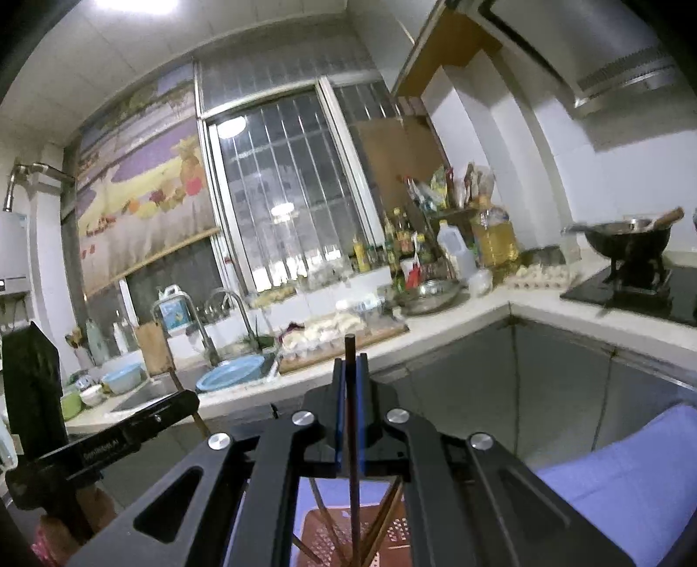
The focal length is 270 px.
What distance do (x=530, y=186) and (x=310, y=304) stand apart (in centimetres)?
108.8

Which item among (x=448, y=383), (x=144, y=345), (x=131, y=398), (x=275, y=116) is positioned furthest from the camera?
(x=275, y=116)

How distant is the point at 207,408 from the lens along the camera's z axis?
2.012 feet

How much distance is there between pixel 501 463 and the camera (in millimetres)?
49

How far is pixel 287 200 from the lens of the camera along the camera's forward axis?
1.359 meters

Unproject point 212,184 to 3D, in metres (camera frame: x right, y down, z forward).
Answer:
(-0.680, -0.507, 1.170)

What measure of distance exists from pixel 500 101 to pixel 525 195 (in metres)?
0.437

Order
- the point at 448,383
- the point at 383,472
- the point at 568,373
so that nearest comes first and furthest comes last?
the point at 383,472 → the point at 568,373 → the point at 448,383

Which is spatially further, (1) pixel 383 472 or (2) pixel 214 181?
(2) pixel 214 181

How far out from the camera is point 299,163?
1.366 metres

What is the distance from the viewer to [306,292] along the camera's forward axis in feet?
3.825

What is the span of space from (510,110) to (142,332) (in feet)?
6.532

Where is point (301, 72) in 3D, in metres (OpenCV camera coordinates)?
(-0.271, -1.241, 1.199)

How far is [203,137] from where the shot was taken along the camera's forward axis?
1136 millimetres

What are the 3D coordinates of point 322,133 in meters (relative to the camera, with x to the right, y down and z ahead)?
(-0.146, -0.859, 1.371)

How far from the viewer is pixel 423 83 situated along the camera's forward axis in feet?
3.464

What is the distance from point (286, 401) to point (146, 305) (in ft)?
3.502

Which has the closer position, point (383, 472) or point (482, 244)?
point (383, 472)

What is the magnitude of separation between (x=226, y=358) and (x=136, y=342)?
0.657 m

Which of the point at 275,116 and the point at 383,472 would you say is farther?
the point at 275,116

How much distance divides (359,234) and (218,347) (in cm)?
85.9

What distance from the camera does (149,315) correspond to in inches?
45.16

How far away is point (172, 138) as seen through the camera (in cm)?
109.9
